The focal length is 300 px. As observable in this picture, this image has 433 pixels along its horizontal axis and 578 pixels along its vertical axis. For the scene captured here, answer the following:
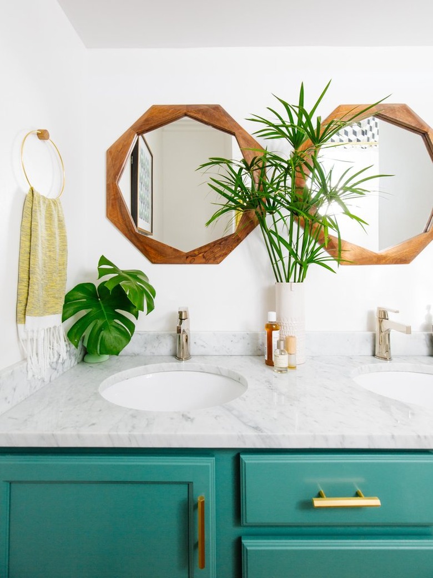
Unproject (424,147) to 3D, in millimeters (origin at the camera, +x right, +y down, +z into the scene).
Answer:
(913, -620, 1329)

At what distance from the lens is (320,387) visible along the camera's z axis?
93 cm

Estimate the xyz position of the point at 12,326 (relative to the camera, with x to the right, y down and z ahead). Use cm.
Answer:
(-60, 11, 88)

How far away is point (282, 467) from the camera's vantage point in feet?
2.25

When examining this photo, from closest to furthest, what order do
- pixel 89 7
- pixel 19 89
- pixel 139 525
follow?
pixel 139 525, pixel 19 89, pixel 89 7

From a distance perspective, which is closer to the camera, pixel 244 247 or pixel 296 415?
pixel 296 415

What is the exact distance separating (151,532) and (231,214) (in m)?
1.09

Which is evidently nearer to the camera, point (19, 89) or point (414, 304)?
point (19, 89)

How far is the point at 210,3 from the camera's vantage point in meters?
1.10

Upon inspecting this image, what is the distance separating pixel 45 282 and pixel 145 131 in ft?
2.61

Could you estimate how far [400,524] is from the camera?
2.24 ft

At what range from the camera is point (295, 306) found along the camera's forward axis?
1167 millimetres

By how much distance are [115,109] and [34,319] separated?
3.18 feet

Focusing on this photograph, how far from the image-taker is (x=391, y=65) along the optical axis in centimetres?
130

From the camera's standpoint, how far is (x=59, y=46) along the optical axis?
111 centimetres

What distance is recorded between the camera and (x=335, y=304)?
1327mm

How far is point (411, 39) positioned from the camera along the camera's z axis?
1.26 m

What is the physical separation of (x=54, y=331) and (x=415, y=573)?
1.15 metres

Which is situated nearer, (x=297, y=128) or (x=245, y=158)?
(x=297, y=128)

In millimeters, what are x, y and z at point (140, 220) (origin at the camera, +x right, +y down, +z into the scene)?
(-335, -301, 1328)

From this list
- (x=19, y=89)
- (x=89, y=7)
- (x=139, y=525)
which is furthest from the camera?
(x=89, y=7)

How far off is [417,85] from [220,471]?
1673 mm

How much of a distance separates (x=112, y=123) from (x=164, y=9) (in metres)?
0.45
